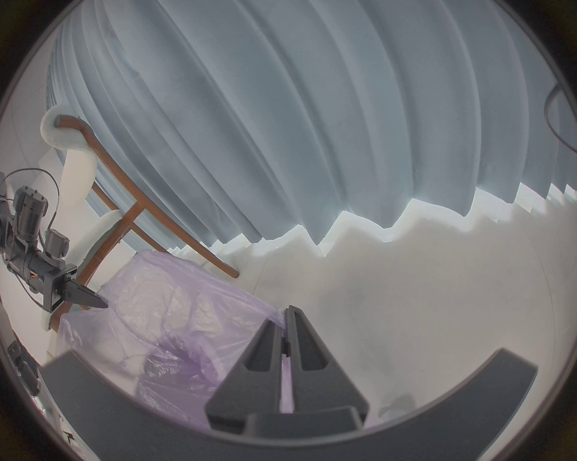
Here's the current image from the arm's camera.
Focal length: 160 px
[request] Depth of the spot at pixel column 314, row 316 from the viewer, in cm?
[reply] 32.2 centimetres
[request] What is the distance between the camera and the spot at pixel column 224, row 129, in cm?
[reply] 32.8 centimetres
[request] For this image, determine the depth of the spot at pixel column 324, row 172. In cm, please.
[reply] 38.2 centimetres
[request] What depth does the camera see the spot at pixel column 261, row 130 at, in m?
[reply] 0.253 metres
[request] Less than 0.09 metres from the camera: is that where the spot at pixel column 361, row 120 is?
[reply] no
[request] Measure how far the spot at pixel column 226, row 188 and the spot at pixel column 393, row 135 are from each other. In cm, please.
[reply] 42.1 centimetres
